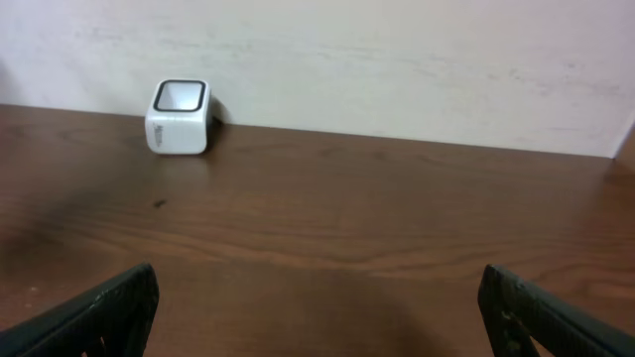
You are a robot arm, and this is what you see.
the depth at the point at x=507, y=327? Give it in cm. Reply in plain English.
The point at x=507, y=327 appears at a camera distance of 8.1 cm.
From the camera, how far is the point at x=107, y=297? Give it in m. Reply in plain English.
The distance from the camera to the point at x=107, y=297 is 0.078 m.
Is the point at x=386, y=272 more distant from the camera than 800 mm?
No
